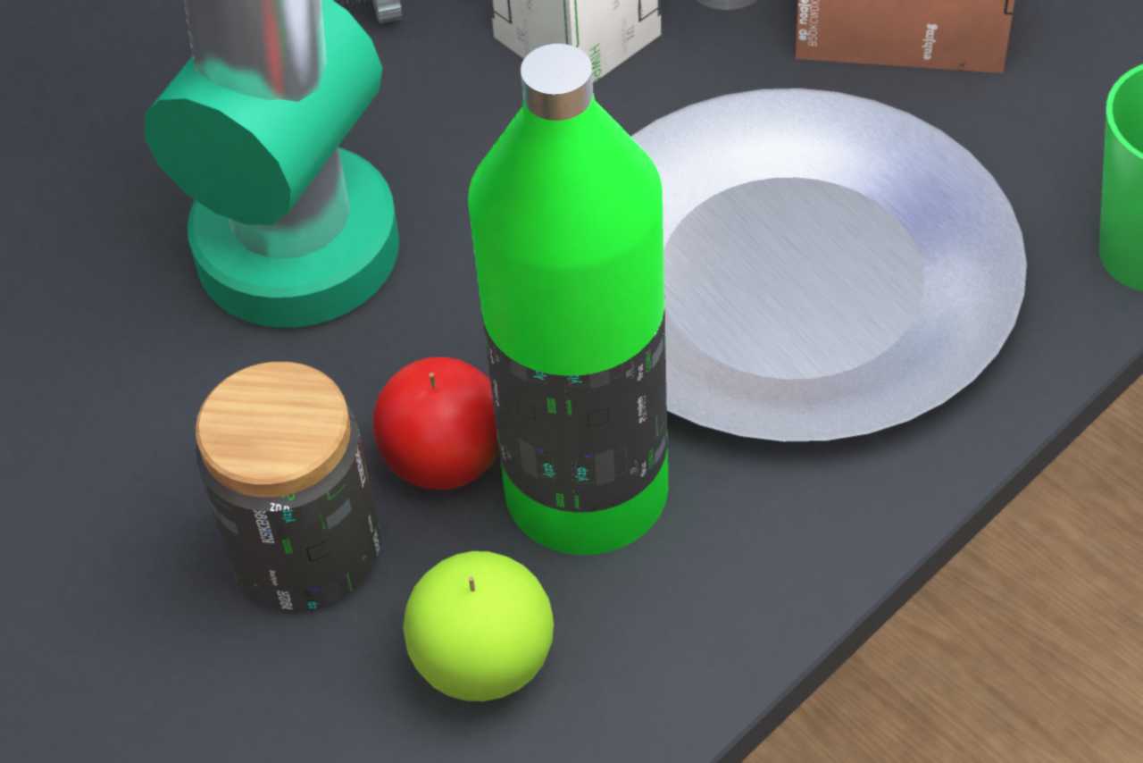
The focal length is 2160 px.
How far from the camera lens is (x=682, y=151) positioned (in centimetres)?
128.3

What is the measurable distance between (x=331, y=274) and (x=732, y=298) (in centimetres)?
22.7

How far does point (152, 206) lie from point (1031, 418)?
0.532m

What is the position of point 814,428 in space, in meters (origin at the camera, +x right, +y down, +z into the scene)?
(0.130, 0.025, 1.150)

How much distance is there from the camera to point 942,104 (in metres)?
1.317

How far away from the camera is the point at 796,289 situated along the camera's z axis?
4.031 feet

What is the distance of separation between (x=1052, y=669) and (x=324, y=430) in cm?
110.4

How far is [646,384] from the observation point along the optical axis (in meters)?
1.040

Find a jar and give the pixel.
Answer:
(287, 484)

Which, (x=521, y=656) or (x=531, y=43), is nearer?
(x=521, y=656)

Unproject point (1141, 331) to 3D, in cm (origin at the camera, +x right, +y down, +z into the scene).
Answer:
(31.8, -2.8, 120.4)

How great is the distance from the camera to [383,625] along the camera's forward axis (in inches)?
43.75

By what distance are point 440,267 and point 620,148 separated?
33.0 centimetres

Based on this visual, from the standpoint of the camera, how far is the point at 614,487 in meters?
1.087

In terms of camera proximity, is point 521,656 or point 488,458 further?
point 488,458

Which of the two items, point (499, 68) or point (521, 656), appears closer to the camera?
point (521, 656)

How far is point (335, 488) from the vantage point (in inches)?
41.29

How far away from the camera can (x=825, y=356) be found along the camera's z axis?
47.18 inches
